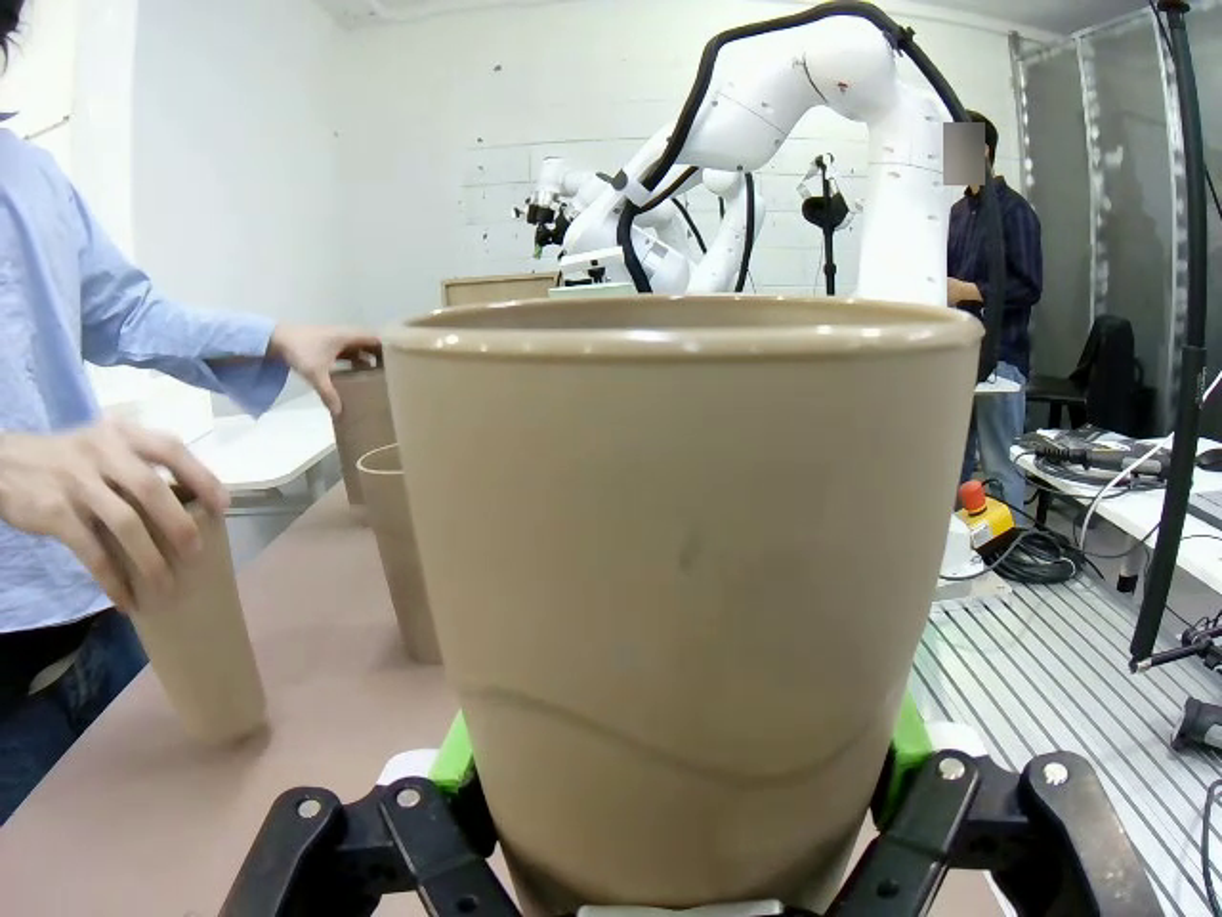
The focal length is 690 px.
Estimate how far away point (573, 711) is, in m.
0.080
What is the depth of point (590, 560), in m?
0.071
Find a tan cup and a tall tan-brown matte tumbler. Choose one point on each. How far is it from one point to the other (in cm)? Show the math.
Tan cup: at (384, 488), depth ≈ 46.0 cm
Tall tan-brown matte tumbler: at (363, 425), depth ≈ 75.9 cm
Difference in the image plane ≈ 14.4 cm
Depth difference = 75.9 − 46.0 = 29.9 cm
Straight-line distance = √(difference in the image plane² + depth difference²) = √(14.4² + 29.9²) = 33.2 cm
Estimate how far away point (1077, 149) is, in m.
2.943
